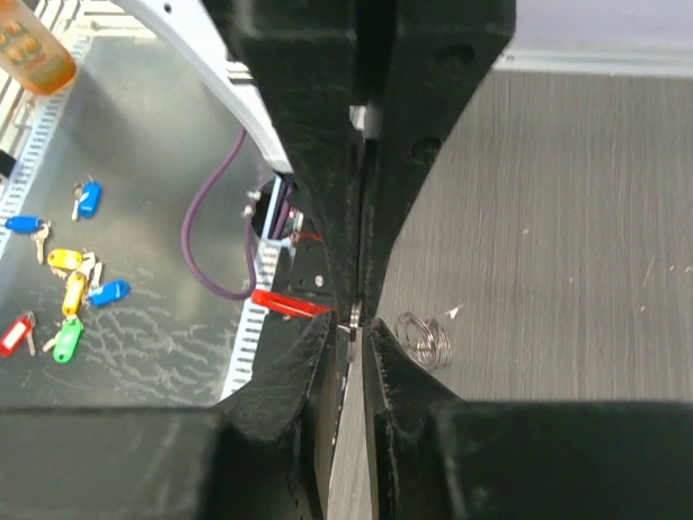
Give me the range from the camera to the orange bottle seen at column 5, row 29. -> 0.600 meters
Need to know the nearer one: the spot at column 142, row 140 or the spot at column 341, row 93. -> The spot at column 341, row 93
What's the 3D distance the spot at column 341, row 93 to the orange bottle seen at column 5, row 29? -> 0.692 meters
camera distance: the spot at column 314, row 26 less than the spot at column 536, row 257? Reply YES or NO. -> YES
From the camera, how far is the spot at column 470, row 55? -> 0.094 meters
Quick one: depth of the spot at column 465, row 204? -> 0.550 meters
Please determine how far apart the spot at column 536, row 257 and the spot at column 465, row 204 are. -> 0.097 meters
